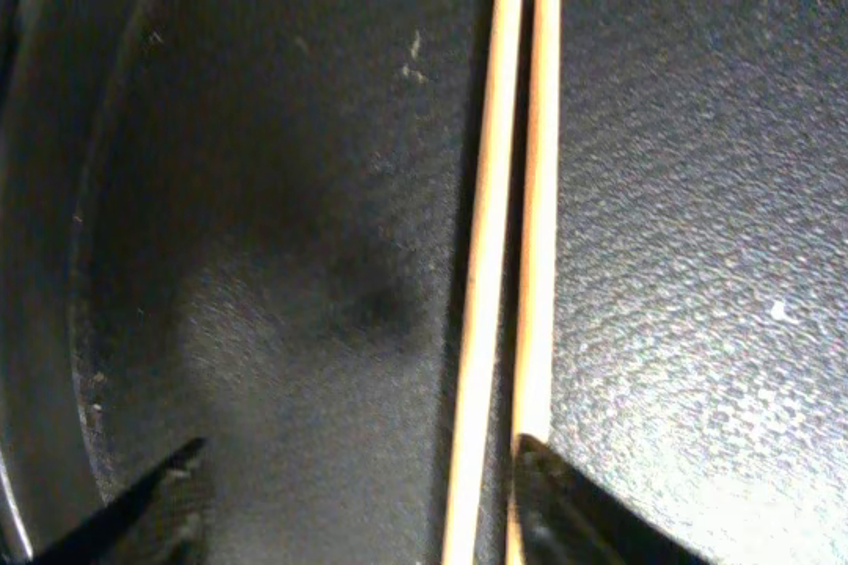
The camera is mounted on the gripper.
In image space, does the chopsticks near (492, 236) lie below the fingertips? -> no
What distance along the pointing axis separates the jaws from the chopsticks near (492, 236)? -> 0.03 meters
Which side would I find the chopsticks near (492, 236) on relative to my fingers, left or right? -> right
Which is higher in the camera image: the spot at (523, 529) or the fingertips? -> the fingertips
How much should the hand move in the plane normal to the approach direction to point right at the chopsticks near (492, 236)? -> right: 0.03 meters and up: 0.03 meters
